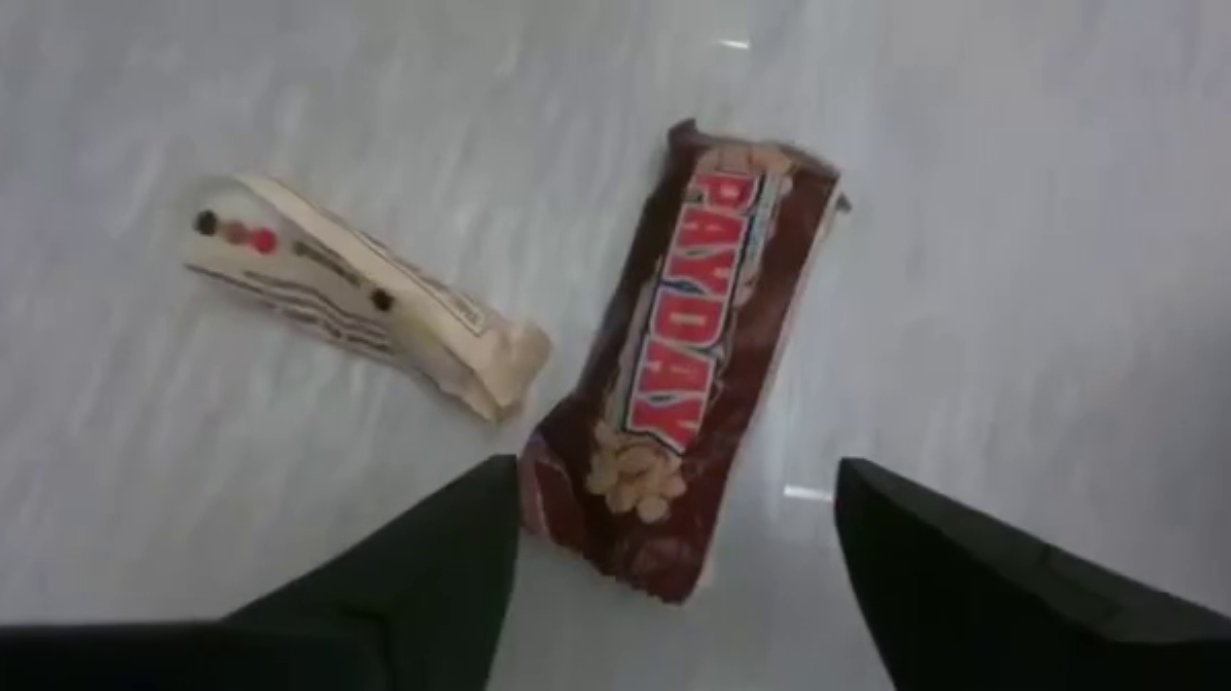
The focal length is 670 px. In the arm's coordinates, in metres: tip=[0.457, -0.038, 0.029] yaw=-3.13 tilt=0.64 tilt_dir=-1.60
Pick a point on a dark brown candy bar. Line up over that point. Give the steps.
Dark brown candy bar: at (682, 441)
Going straight down, the gripper lands at: (679, 491)
Offset right in the image ≈ 0.001 m
Offset up in the image ≈ 0.009 m
Image right, in the arm's axes = (cos(yaw), sin(yaw)) = (cos(-3.13), sin(-3.13)) = (-1.000, -0.012)
Image up, in the arm's axes = (-sin(yaw), cos(yaw)) = (0.012, -1.000)
Move = offset right × image right + offset up × image up = 0.001 × (-1.000, -0.012) + 0.009 × (0.012, -1.000) = (-0.001, -0.009) m
Target = tip + move = (0.457, -0.038) + (-0.001, -0.009) = (0.456, -0.047) m
Length of the move = √((-0.001)² + (-0.009)²) = 0.009 m
Lined up to begin with (within 0.02 m)? 0.009 < 0.02, so yes
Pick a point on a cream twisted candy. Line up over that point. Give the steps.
Cream twisted candy: at (371, 309)
Going straight down, the gripper lands at: (679, 491)
Offset right in the image ≈ -0.057 m
Offset up in the image ≈ 0.034 m
Image right, in the arm's axes = (cos(yaw), sin(yaw)) = (cos(-3.13), sin(-3.13)) = (-1.000, -0.012)
Image up, in the arm's axes = (-sin(yaw), cos(yaw)) = (0.012, -1.000)
Move = offset right × image right + offset up × image up = -0.057 × (-1.000, -0.012) + 0.034 × (0.012, -1.000) = (0.057, -0.033) m
Target = tip + move = (0.457, -0.038) + (0.057, -0.033) = (0.514, -0.071) m
Length of the move = √(0.057² + (-0.033)²) = 0.066 m
Lined up to begin with (within 0.02 m)? 0.066 ≥ 0.02, so no
